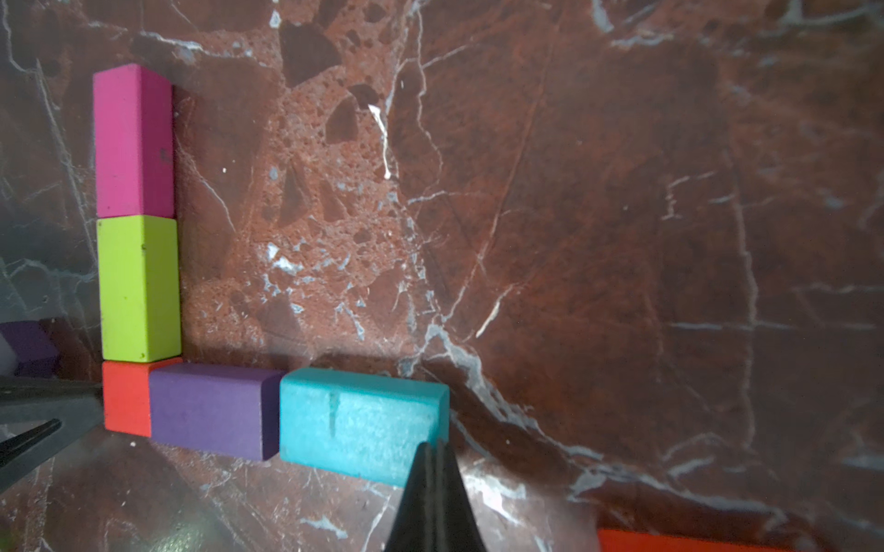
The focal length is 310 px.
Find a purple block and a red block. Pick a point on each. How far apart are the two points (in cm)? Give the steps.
Purple block: at (213, 405), depth ≈ 12.3 cm
Red block: at (127, 376), depth ≈ 13.7 cm
Offset in the image plane ≈ 4.8 cm
Depth offset = 13.7 − 12.3 = 1.4 cm
Total distance = √(offset in the image plane² + depth offset²) = √(4.8² + 1.4²) = 5.0 cm
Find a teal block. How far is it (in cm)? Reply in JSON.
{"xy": [357, 422], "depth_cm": 10.3}
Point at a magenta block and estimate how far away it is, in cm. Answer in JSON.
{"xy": [133, 94], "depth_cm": 13.2}
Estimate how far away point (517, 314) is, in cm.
10.3
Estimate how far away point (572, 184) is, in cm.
9.8
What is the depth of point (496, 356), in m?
0.106
